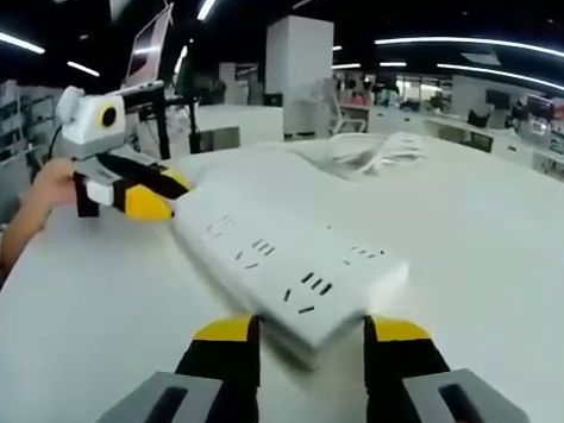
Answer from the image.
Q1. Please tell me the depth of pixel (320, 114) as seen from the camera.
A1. 332.3 centimetres

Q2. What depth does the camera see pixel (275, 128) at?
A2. 204.4 centimetres

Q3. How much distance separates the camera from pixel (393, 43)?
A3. 385.2 centimetres

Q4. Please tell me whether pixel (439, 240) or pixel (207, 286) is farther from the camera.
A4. Pixel (439, 240)

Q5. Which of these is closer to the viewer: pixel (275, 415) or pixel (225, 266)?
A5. Pixel (275, 415)

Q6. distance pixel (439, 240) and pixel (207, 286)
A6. 20.2 centimetres

